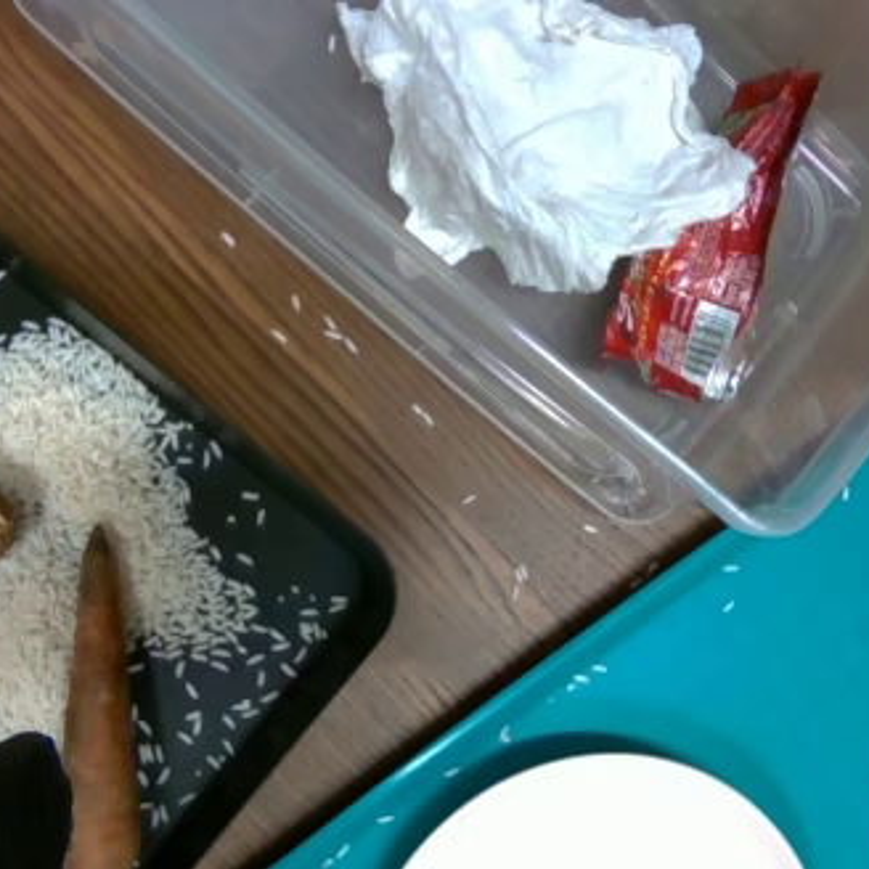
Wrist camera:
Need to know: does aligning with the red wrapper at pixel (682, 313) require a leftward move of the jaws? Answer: No.
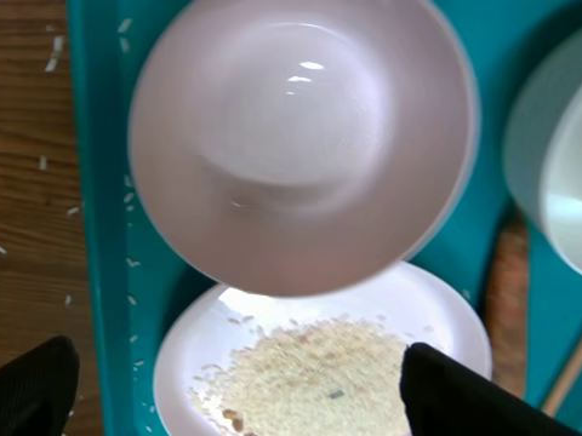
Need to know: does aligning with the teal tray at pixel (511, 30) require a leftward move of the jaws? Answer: No.
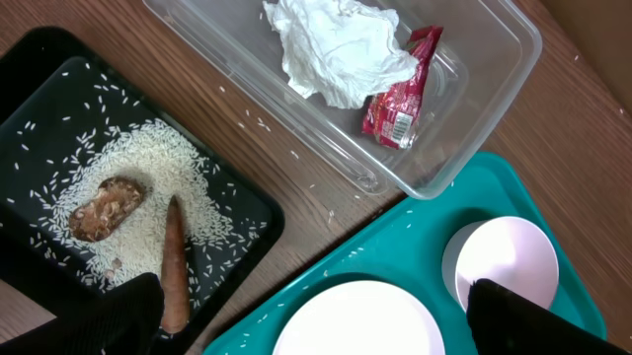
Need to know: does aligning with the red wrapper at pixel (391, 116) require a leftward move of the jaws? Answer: No.
